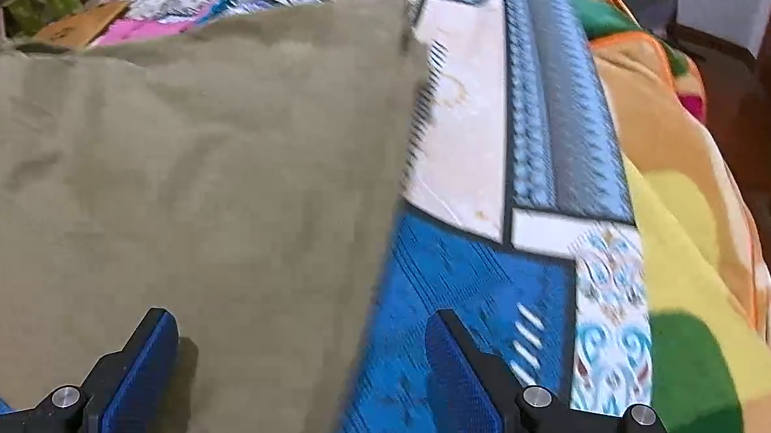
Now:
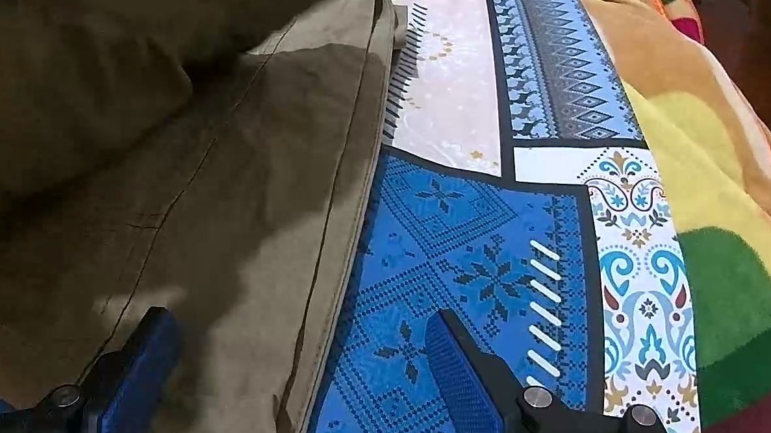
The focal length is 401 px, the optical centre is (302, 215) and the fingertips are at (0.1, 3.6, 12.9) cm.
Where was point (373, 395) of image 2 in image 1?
out of view
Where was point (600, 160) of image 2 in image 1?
[591, 235]
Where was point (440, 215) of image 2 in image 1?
[442, 273]
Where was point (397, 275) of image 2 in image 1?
[401, 329]
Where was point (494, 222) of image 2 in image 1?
[489, 285]
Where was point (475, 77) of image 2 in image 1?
[486, 132]
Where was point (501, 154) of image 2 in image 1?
[503, 217]
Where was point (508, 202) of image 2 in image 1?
[504, 267]
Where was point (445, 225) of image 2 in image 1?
[446, 284]
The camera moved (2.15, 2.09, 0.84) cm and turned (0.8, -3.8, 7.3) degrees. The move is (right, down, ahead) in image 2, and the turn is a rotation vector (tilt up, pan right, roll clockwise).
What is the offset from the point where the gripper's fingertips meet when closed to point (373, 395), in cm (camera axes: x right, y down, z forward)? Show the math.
Match in image 1: out of view, so can't triangulate
Estimated depth ~ 11.4 cm
Right of the camera ~ 2.2 cm
Down from the camera ~ 5.6 cm
From the fingertips = (right, down, depth) - fingertips = (2.2, 5.6, 11.4) - (0.1, 3.6, 12.9) = (2.1, 2.0, -1.5) cm
Would the fingertips close on that exact spot? maybe
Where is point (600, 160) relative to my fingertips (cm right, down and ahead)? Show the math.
Match in image 1: (591, 235)
Lens distortion: too large to triangulate
Estimated depth ~ 16.6 cm
Right of the camera ~ 15.6 cm
Down from the camera ~ -2.9 cm
From the fingertips = (right, down, depth) - fingertips = (15.6, -2.9, 16.6) - (0.1, 3.6, 12.9) = (15.5, -6.5, 3.7) cm
Would the fingertips close on that exact spot? no
